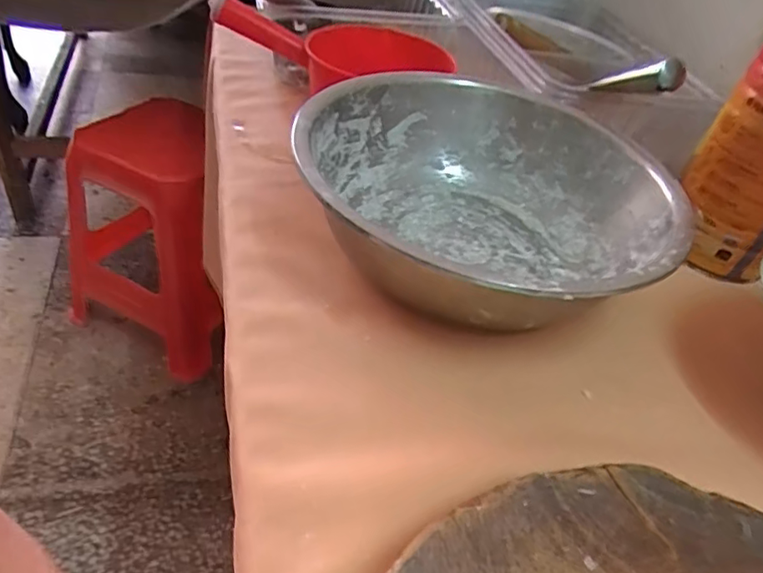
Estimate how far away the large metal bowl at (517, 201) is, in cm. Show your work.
Opposite edges: (291, 145), (691, 245)
Physical size ≈ 37.7 cm
Size in pixels = √((691 - 291)² + (245 - 145)²) = 412 px
Focal length ≈ 560 px
Distance = focal length · physical size / size in pixels = 560 · 37.7 / 412 = 51.2 cm
